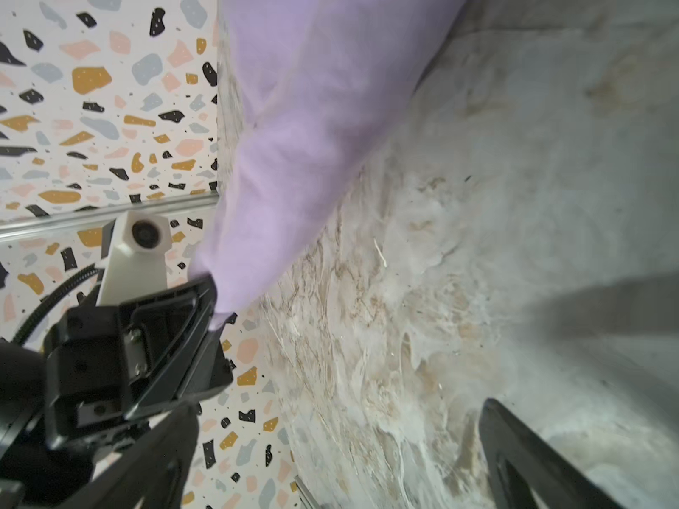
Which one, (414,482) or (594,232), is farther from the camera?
(414,482)

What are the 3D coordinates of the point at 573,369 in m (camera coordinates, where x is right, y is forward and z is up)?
(0.077, 0.094, -0.035)

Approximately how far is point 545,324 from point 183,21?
54.2 cm

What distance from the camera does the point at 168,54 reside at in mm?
440

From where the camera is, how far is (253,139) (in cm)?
12.4

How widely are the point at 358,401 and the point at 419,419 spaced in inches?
3.46

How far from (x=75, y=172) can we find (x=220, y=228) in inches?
25.73

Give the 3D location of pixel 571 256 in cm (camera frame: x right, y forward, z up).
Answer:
(7.1, 8.7, -0.1)

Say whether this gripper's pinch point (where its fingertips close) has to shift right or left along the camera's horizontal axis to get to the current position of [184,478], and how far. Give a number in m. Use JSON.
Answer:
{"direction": "left", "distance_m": 0.046}

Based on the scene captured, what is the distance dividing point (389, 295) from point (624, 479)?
112 mm

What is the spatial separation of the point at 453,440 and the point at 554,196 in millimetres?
129

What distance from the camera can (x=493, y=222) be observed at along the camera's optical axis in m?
0.106

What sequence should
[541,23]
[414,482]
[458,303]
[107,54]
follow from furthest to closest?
[107,54] > [414,482] > [458,303] > [541,23]

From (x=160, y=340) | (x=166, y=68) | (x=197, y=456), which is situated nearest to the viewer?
(x=160, y=340)

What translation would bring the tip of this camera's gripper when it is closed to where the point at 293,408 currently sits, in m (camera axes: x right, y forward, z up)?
(-0.081, 0.424, -0.210)

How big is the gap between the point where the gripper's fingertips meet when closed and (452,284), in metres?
0.073

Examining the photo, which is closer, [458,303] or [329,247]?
[458,303]

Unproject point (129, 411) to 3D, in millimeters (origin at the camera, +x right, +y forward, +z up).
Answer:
(-116, 158, -81)

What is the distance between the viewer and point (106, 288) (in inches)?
7.75

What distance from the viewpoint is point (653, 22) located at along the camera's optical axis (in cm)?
6.3

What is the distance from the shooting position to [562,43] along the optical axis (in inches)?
3.05

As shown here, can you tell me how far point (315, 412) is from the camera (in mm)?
392

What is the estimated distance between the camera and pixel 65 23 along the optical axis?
1.184 feet

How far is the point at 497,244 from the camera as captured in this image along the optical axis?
10.7 cm

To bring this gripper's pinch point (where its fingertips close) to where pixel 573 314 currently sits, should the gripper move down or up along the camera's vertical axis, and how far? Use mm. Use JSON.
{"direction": "up", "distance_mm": 32}
